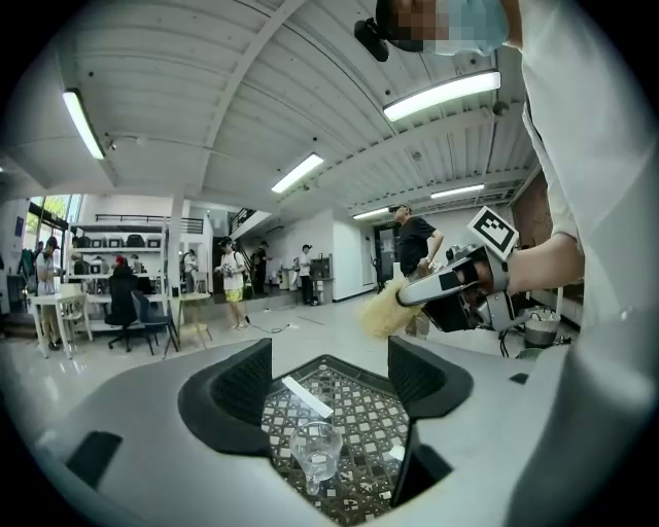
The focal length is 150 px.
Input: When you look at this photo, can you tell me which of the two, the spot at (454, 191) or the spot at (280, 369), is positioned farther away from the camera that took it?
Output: the spot at (454, 191)
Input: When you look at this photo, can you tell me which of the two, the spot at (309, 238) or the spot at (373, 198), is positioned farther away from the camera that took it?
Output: the spot at (309, 238)
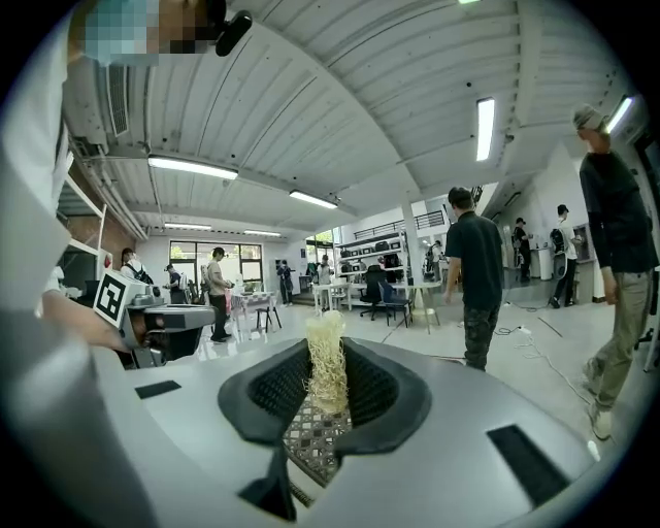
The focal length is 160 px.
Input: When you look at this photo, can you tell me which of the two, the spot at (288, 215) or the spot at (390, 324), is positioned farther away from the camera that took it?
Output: the spot at (288, 215)
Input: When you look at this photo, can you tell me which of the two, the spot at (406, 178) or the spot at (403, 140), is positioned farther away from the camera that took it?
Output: the spot at (406, 178)
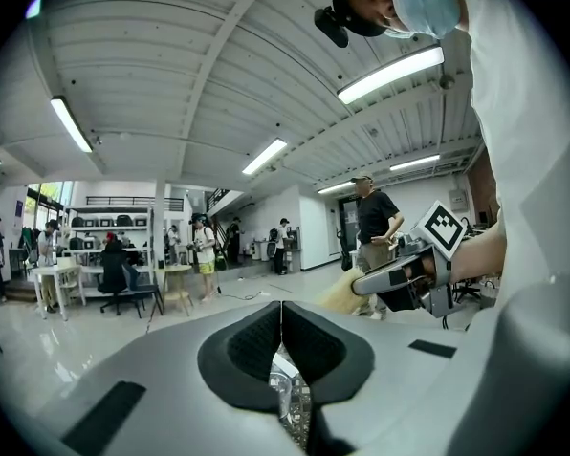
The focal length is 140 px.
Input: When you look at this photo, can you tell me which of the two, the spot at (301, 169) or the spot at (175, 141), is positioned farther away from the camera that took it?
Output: the spot at (301, 169)
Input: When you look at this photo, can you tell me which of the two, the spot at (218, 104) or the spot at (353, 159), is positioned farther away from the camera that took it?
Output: the spot at (353, 159)
